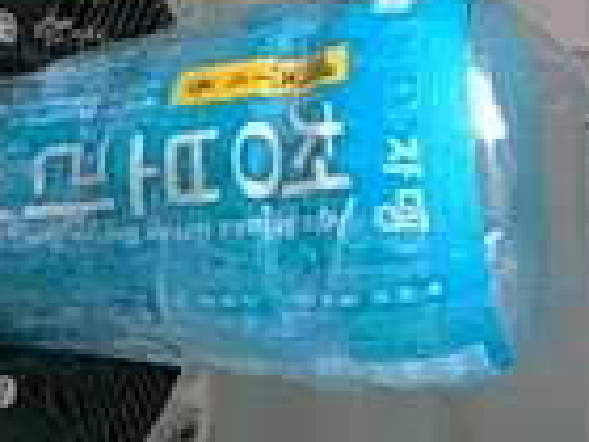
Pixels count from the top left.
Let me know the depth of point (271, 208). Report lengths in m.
Looks like 0.122 metres.
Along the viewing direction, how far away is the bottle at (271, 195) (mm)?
Roughly 122 millimetres from the viewpoint.
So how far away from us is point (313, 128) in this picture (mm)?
120 millimetres.
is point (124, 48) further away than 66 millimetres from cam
Yes
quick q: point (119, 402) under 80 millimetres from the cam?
No
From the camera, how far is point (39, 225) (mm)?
Depth: 142 millimetres.
